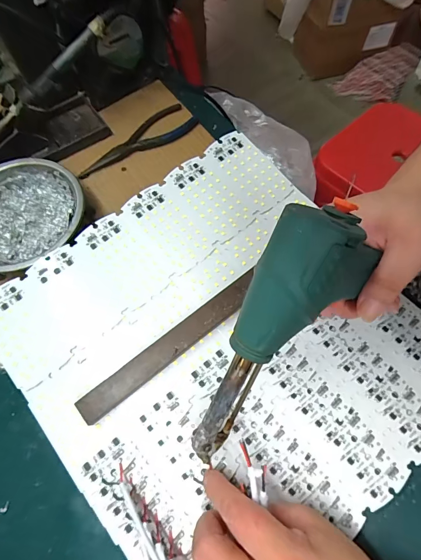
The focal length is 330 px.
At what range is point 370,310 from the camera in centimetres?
21.2

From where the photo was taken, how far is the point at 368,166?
2.512ft

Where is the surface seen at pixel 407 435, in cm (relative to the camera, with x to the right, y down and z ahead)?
(15.6, 12.3, 26.3)

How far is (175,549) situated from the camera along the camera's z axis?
0.23 m

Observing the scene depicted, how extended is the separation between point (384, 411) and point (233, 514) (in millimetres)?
148

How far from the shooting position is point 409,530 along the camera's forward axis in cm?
24.3

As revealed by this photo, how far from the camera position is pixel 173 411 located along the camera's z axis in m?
0.25

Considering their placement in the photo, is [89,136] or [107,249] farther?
[89,136]

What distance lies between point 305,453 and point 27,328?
9.56 inches

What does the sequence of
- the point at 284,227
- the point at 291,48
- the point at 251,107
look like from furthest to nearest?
the point at 291,48 > the point at 251,107 > the point at 284,227

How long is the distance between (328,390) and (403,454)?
0.07 m

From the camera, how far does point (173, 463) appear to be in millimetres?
245

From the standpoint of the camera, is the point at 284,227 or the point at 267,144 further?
the point at 267,144

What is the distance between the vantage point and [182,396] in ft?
0.84

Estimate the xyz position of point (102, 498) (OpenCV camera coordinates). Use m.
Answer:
(-0.076, 0.155, 0.235)

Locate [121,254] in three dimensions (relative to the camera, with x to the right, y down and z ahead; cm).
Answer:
(-7.9, -2.2, 29.6)

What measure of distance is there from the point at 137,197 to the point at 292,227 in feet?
0.63

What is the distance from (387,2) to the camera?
1.27m

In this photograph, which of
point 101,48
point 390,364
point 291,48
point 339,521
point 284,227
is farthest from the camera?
point 291,48

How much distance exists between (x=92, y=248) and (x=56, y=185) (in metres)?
0.11

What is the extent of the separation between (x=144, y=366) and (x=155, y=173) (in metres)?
0.24

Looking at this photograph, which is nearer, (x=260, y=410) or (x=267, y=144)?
(x=260, y=410)

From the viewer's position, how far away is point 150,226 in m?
0.31
